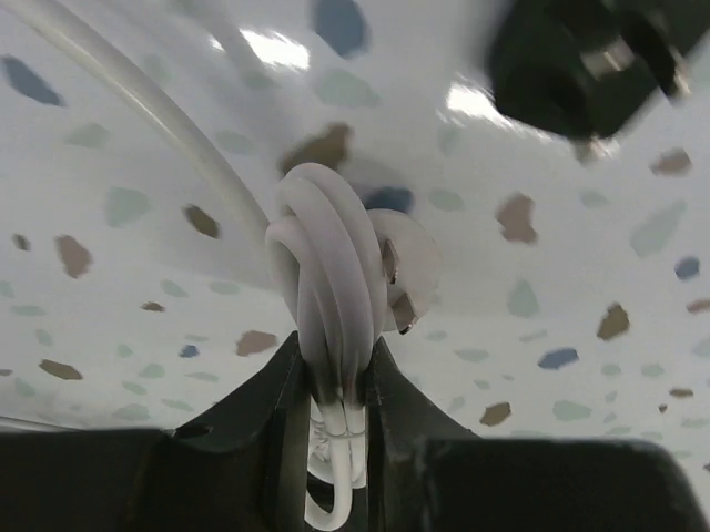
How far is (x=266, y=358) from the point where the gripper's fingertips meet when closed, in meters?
0.05

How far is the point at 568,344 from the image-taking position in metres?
0.17

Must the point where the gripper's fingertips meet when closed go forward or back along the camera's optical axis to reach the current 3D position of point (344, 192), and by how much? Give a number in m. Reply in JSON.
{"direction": "back", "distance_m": 0.022}

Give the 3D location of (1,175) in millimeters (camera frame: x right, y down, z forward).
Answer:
(-115, -30, 137)

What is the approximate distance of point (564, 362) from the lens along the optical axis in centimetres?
17.6

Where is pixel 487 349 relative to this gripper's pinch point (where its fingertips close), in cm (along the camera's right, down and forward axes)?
(5.9, 0.8, 2.6)

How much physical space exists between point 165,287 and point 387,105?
4.23 inches

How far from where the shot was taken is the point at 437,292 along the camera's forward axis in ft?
0.51

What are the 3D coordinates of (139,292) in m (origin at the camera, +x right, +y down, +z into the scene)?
(-0.086, 0.009, 0.167)

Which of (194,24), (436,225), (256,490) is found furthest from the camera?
(436,225)

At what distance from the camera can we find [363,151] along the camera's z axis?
0.406 feet

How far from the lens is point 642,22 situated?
0.263 ft

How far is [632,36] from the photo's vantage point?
8.2 cm

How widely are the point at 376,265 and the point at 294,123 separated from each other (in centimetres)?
4.7

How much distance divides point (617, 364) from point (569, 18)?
143 millimetres

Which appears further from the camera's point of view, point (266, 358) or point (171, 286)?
point (266, 358)

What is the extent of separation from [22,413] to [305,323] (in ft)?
0.69

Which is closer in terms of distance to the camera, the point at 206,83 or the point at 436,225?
the point at 206,83

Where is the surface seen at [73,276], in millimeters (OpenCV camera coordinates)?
(-110, 3, 164)

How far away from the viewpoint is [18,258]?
160 mm

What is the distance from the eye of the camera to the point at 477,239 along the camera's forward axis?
0.14 metres

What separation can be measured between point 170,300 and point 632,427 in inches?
8.48

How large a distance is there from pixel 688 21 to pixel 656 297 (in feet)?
0.32

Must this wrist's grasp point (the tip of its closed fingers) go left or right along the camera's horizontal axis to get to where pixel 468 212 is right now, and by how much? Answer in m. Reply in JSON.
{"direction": "right", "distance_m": 0.041}

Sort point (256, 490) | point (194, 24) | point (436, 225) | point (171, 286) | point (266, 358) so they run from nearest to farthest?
point (256, 490) < point (194, 24) < point (436, 225) < point (171, 286) < point (266, 358)

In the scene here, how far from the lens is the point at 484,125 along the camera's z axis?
11.7 cm

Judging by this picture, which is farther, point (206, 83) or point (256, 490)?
point (206, 83)
